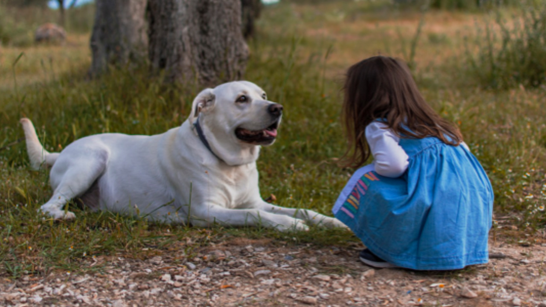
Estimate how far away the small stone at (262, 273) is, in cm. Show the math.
Endpoints: (253, 273), (270, 271)
True size: about 9.3 cm
Size in pixels = sqrt((270 - 253)^2 + (273 - 271)^2) = 17 px
Focal length: about 520 px
Distance from the camera = focal length * true size / size in pixels = 520 * 9.3 / 17 = 284.5 cm
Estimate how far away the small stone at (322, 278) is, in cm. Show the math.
Endpoints: (313, 276), (330, 279)
True size: about 9.1 cm
Size in pixels = sqrt((330 - 313)^2 + (279 - 276)^2) = 17 px
Distance from the camera = focal length * true size / size in pixels = 520 * 9.1 / 17 = 278.4 cm
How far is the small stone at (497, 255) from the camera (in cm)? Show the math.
Endpoints: (488, 255), (507, 255)
True size: about 10.2 cm
Size in pixels = 507 - 488 = 19 px
Distance from the camera = focal length * true size / size in pixels = 520 * 10.2 / 19 = 279.2 cm
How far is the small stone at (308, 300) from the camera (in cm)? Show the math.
Endpoints: (296, 298), (317, 301)
True size: about 9.6 cm
Size in pixels = sqrt((317 - 296)^2 + (301 - 298)^2) = 21 px
Distance from the camera = focal length * true size / size in pixels = 520 * 9.6 / 21 = 237.7 cm
